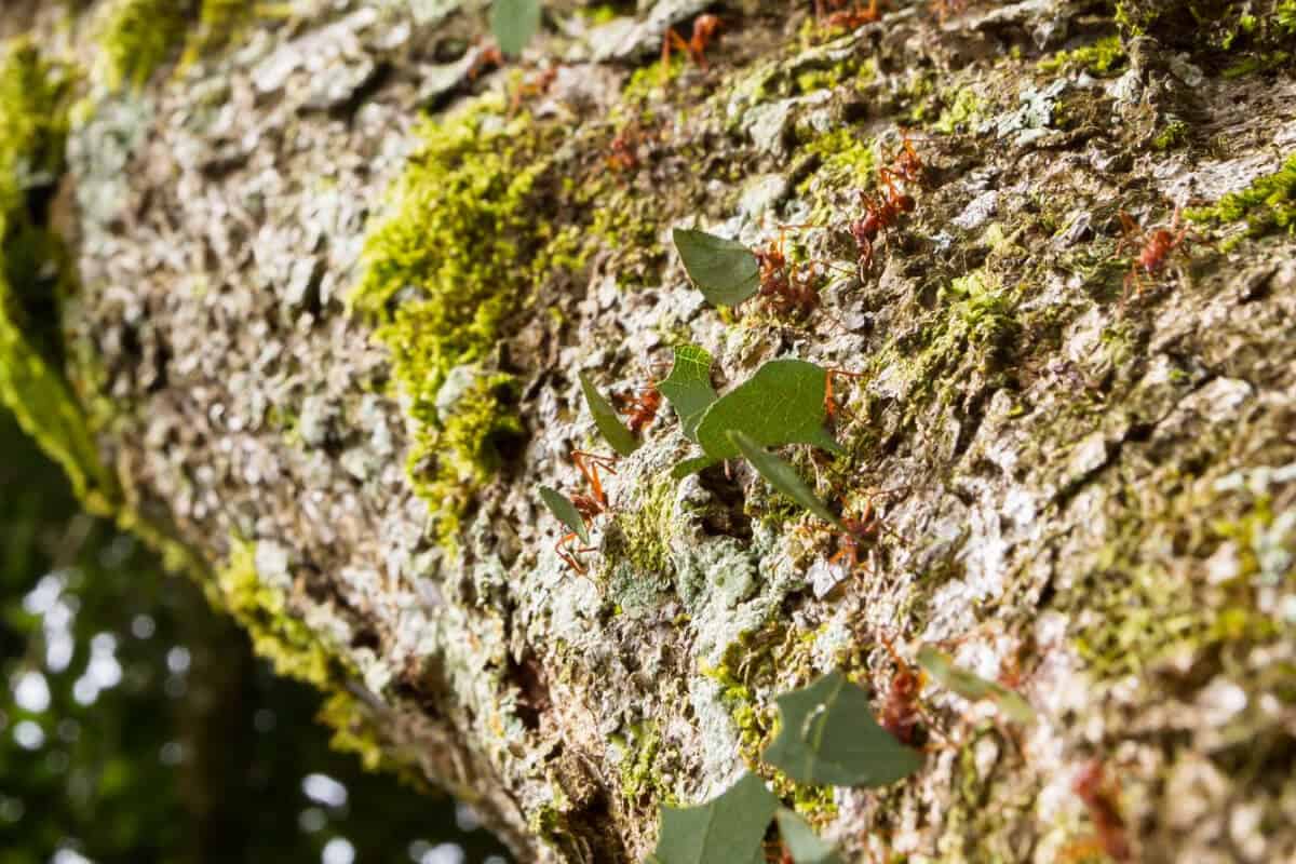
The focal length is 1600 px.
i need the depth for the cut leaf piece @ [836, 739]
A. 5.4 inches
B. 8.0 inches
A
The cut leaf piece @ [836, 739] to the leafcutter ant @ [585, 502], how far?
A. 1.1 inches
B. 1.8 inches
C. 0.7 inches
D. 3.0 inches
B
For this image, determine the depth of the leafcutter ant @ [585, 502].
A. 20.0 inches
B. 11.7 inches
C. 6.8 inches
C
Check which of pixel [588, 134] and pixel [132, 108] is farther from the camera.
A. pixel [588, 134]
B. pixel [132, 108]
B
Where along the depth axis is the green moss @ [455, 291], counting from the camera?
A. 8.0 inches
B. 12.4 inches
A
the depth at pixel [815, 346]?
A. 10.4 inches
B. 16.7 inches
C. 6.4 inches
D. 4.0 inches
C
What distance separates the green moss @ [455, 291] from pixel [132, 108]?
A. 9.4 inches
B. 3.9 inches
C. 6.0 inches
B
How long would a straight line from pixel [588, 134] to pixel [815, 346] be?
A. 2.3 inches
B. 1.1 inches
A
